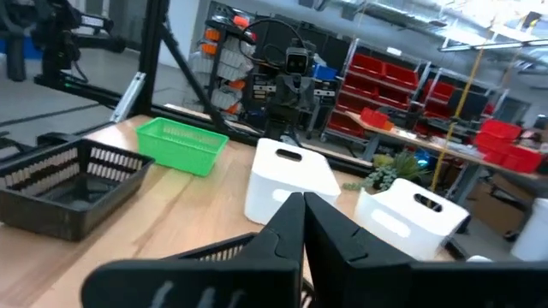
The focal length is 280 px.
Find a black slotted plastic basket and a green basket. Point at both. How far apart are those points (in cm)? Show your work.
Black slotted plastic basket: pixel (65, 186), depth ≈ 35.6 cm
Green basket: pixel (185, 148), depth ≈ 47.3 cm
Offset in the image plane ≈ 13.0 cm
Depth offset = 47.3 - 35.6 = 11.7 cm
Distance = √(offset in the image plane² + depth offset²) = √(13.0² + 11.7²) = 17.5 cm
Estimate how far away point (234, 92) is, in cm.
290.1
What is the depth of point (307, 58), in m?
0.575
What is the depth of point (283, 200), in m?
0.398
